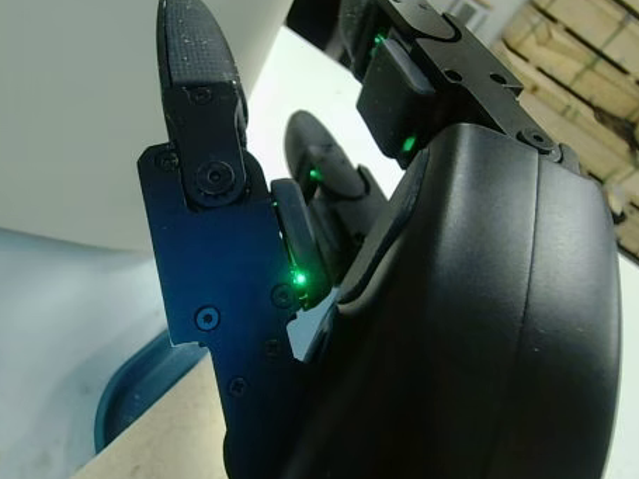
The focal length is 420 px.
<question>Depth estimate for the point at (x=502, y=309), please. Give it in centimetres. Tell me briefly.</question>
<answer>Looks like 5.7 cm.</answer>
<question>Looking at this photo, would you say the point at (x=48, y=143) is nearer to the camera than the point at (x=597, y=122)?</question>
<answer>yes</answer>
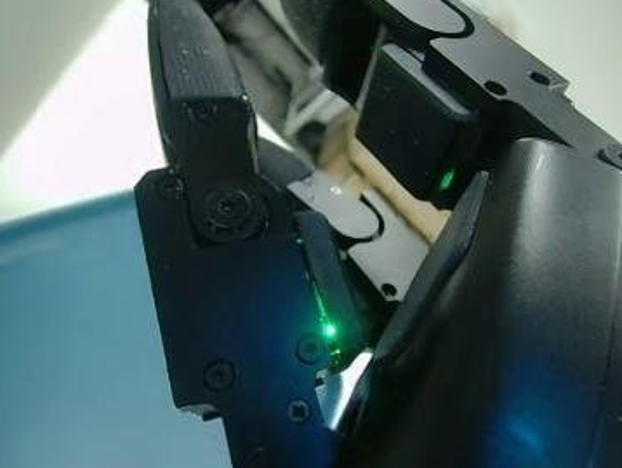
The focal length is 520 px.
<question>Depth estimate for the point at (x=35, y=94), please. Give it in centimetres. Tell me briefly.</question>
<answer>Looks like 18.9 cm.</answer>
<question>Looking at this photo, would you say the point at (x=14, y=49) is nearer to the camera than the point at (x=195, y=461)?</question>
<answer>yes</answer>
